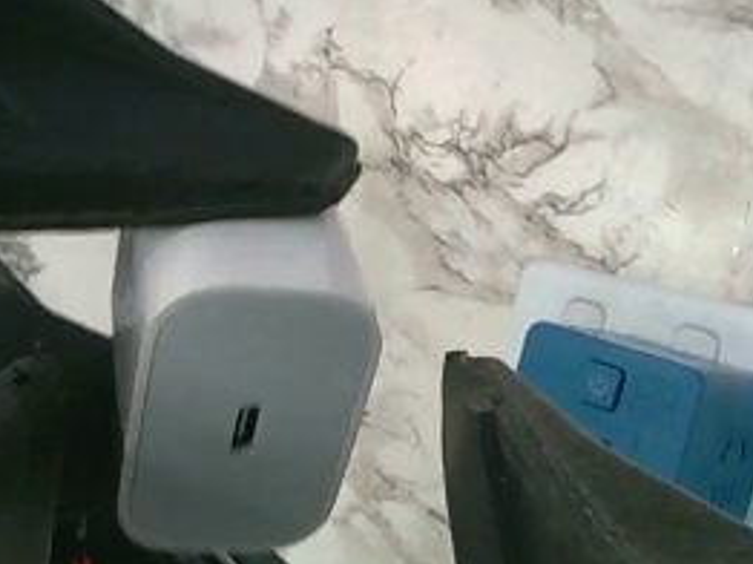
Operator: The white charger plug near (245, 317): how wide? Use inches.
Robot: Approximately 1.2 inches
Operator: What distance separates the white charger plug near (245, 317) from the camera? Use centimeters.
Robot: Approximately 12.5 centimeters
